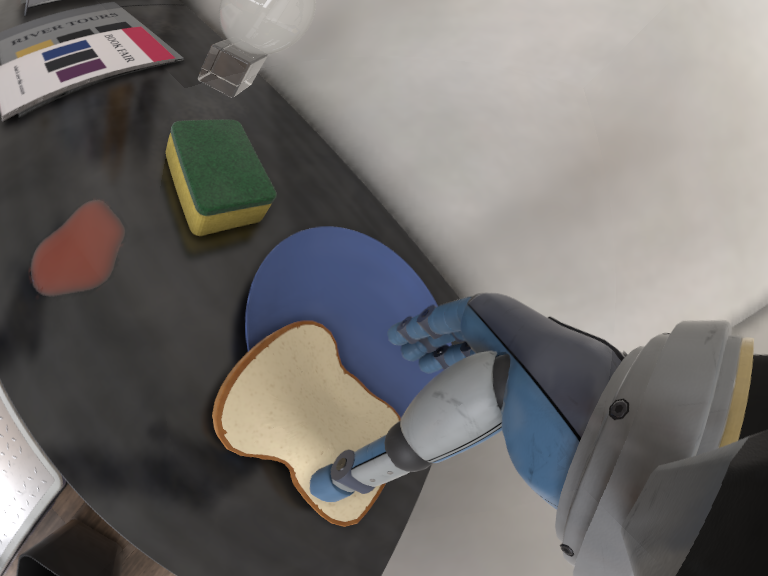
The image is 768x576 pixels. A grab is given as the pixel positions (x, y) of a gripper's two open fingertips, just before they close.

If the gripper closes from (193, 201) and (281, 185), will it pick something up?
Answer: No

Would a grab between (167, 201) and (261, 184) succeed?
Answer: Yes

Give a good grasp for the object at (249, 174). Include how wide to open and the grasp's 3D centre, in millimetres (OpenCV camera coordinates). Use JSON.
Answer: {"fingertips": [[171, 213], [273, 204]], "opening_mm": 87, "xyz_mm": [-120, -61, 195]}

